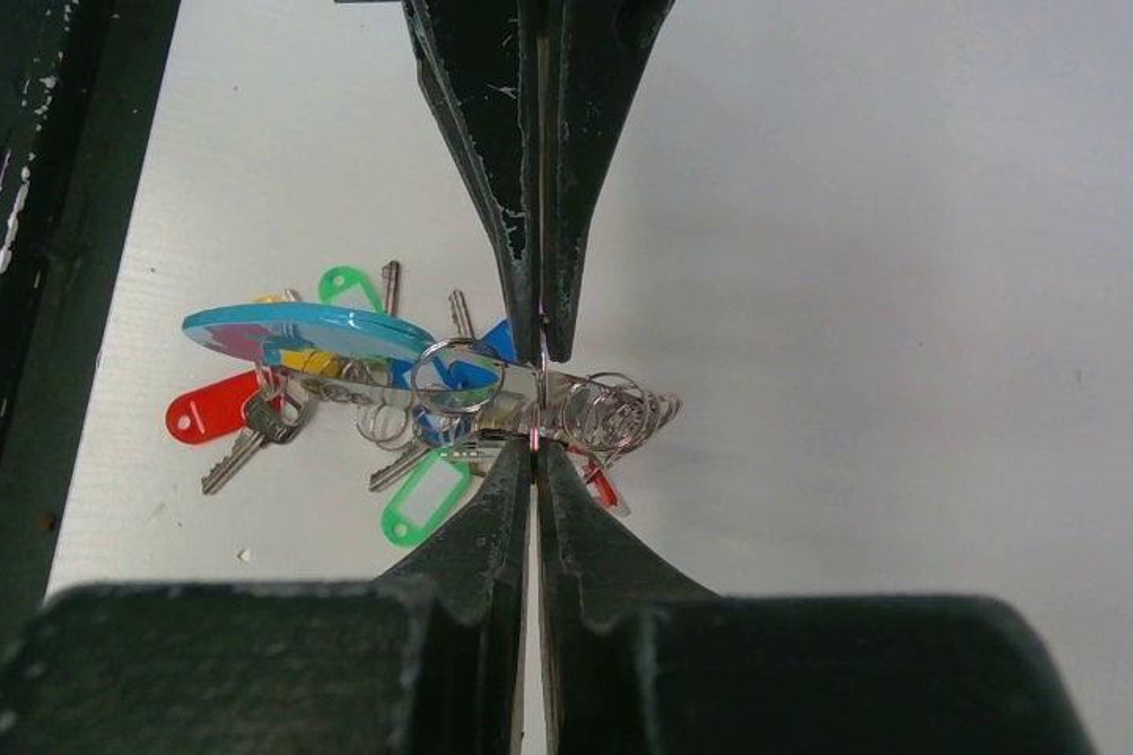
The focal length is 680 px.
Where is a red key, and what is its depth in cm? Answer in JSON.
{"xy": [203, 416], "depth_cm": 28.6}
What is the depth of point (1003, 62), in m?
0.444
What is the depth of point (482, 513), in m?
0.101
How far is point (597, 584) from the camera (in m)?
0.075
